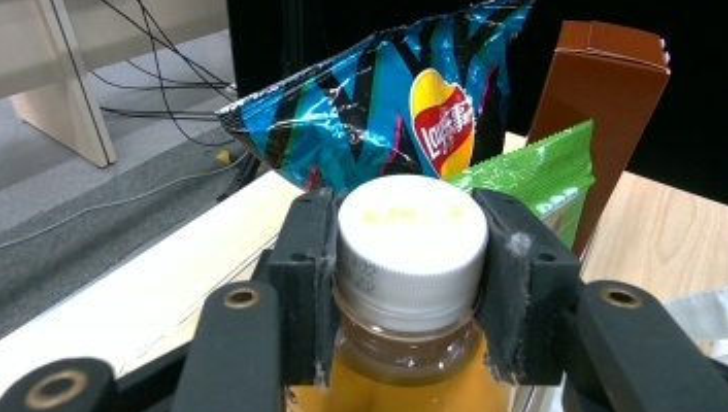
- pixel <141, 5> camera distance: 1322 millimeters
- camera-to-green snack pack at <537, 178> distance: 199 millimeters
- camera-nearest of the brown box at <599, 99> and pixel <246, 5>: the brown box at <599, 99>
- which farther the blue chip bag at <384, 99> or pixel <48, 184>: pixel <48, 184>
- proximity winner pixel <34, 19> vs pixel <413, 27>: pixel <413, 27>
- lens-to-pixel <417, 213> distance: 91 millimeters
